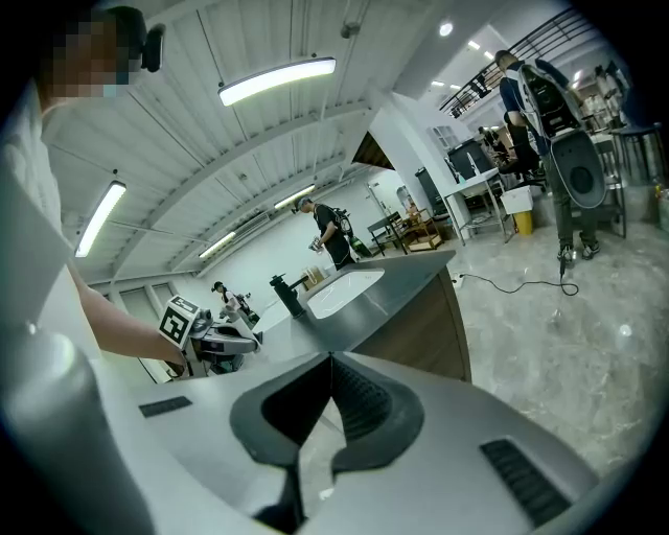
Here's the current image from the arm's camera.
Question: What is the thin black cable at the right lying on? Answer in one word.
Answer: Floor

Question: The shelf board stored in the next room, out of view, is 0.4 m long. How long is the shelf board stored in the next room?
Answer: The shelf board is 0.4 m long, according to the note.

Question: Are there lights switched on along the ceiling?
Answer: Yes, several are on.

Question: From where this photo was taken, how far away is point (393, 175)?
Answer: 4.38 meters

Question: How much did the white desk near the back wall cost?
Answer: The photo doesn't show what the desk cost, so I can't tell.

